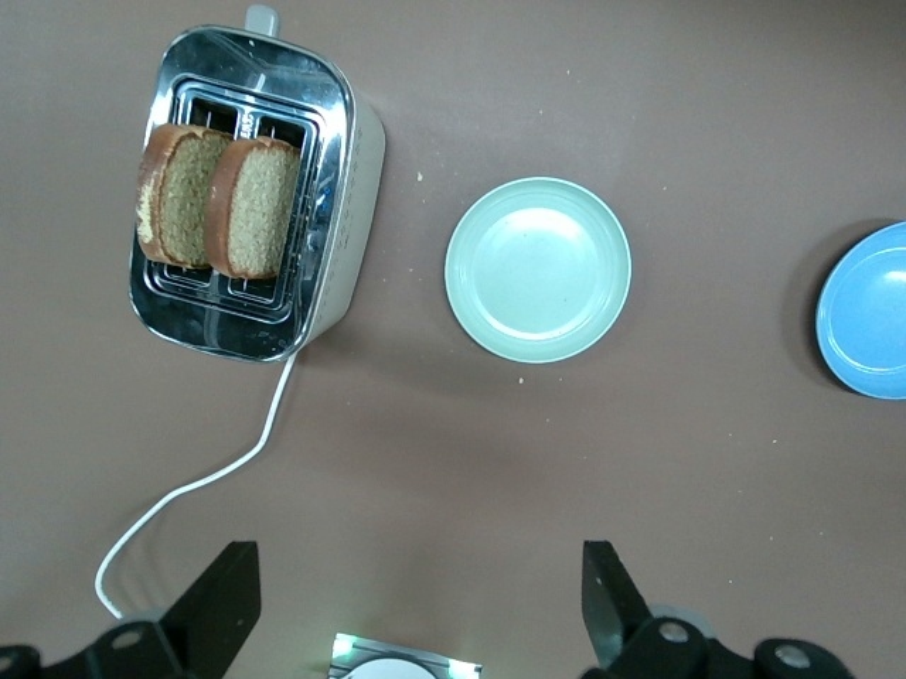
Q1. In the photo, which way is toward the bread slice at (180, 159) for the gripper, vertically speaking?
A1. Up.

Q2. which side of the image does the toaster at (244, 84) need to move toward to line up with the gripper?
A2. Right.

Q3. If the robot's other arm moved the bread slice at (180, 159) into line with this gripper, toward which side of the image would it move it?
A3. Right.

